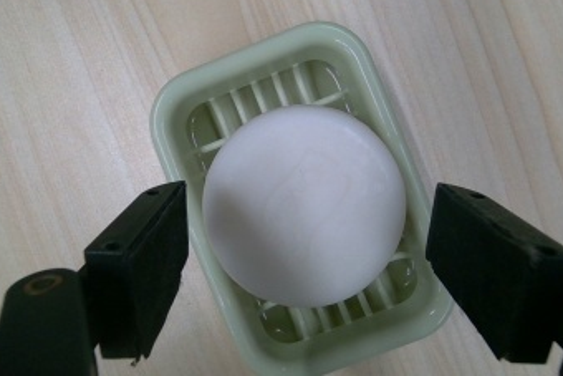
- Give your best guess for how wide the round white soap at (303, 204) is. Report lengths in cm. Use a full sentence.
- To fit around the round white soap at (303, 204), the fingers should spread 6.3 cm.
